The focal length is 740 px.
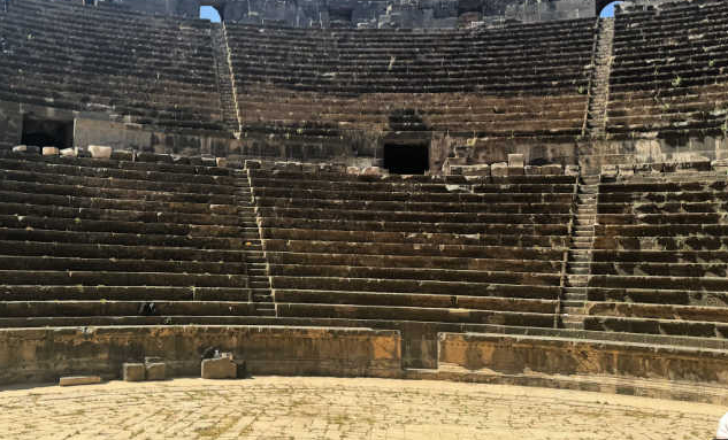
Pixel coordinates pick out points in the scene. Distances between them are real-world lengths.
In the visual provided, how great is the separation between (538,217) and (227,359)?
6633mm

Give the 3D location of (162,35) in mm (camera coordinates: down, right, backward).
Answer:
(-5799, -6297, -22381)

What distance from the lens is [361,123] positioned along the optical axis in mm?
19423

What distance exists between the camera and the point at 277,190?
1491 cm

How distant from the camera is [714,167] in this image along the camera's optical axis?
1535 centimetres

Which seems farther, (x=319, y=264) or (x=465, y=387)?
(x=319, y=264)

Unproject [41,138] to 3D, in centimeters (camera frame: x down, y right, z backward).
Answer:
(-202, -796, -1745)

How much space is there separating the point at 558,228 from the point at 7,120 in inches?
485

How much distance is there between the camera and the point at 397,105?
20.1 m

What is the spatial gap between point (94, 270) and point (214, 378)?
2701 mm

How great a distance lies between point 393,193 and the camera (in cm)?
1501

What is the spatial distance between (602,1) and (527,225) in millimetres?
14341

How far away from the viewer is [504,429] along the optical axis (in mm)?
7851

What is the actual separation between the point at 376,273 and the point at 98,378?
5.06m

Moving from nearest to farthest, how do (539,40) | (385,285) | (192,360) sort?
(192,360), (385,285), (539,40)

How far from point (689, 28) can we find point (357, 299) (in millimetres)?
13931

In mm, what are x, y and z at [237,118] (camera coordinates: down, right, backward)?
(-2706, -3389, -19370)

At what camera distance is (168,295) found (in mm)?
11436

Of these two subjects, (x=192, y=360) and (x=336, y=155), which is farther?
(x=336, y=155)

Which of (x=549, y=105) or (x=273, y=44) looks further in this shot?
(x=273, y=44)

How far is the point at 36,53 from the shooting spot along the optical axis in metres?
19.2

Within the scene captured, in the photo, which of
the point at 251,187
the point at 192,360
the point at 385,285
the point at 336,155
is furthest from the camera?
the point at 336,155

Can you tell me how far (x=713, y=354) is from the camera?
1011 centimetres
